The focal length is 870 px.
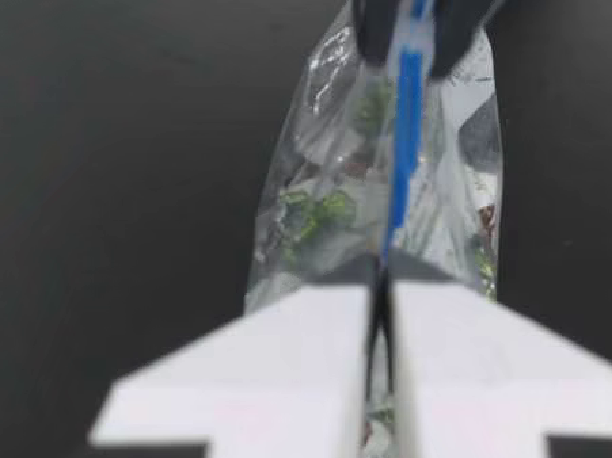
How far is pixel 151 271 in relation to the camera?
0.996 feet

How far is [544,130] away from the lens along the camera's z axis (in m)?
0.35

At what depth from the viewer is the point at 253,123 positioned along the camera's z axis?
0.35 m

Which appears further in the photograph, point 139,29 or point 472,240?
point 139,29

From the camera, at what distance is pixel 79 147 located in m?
0.34

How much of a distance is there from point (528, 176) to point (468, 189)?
0.210 ft

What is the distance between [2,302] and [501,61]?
0.22 m

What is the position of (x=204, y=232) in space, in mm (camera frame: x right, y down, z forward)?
(-36, 1, 314)

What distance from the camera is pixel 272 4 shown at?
392 mm

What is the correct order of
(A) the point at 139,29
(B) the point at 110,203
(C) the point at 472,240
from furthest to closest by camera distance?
1. (A) the point at 139,29
2. (B) the point at 110,203
3. (C) the point at 472,240

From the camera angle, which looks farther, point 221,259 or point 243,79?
point 243,79

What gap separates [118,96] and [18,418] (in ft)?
0.46

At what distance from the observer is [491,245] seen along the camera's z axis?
0.28 metres

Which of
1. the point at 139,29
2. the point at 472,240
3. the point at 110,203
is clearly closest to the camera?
the point at 472,240

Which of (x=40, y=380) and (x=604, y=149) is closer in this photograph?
(x=40, y=380)

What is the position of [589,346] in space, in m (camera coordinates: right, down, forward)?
(0.095, 0.040, 0.285)

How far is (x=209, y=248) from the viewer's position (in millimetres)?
309

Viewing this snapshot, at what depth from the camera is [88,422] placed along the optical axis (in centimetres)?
27.0

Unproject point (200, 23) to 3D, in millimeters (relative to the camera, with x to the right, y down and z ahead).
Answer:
(-46, -90, 384)

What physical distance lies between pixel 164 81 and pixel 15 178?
0.236ft

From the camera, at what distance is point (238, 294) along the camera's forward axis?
0.976 ft

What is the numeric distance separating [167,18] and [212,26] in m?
0.02
